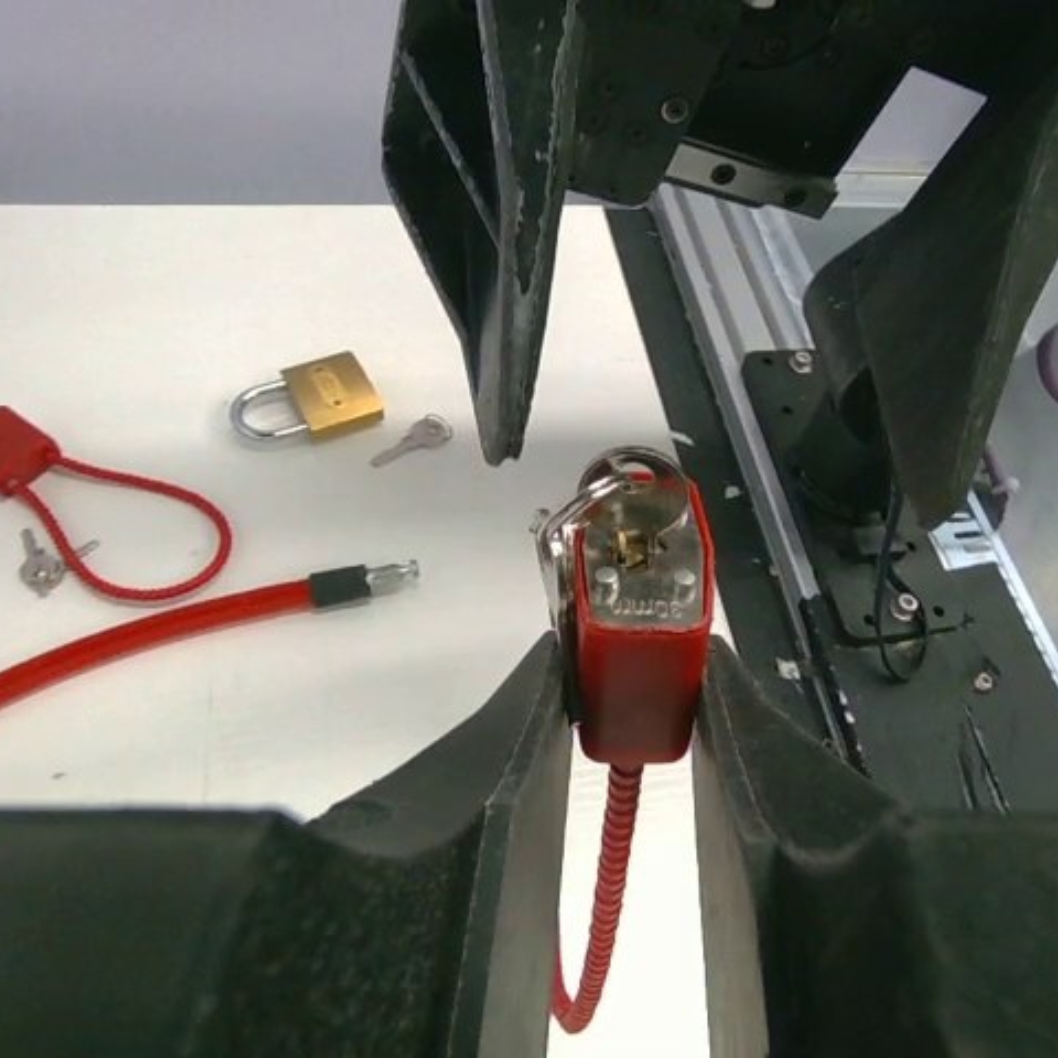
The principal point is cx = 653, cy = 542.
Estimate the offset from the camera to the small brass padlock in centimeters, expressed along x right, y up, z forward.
(-17.0, 7.9, 45.2)
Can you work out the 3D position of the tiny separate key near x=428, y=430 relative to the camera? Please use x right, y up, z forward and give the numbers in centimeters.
(-12.0, 6.0, 46.4)
